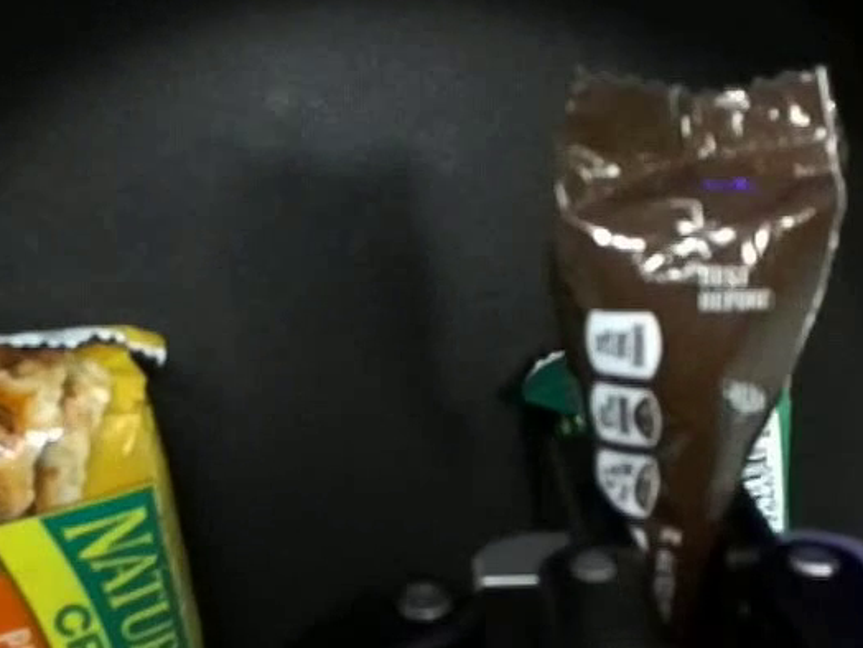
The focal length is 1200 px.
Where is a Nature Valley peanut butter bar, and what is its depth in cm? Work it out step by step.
Pixel: (704, 183)
Endpoints: (696, 90), (706, 565)
Size in the image = √((706 − 696)² + (565 − 90)²) = 475 px
Physical size ≈ 5.5 cm
Depth = focal length × physical size ÷ size in the image = 1200 × 5.5 ÷ 475 = 13.9 cm
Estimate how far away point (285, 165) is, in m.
0.202
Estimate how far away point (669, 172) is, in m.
0.130
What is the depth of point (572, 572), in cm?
12.3
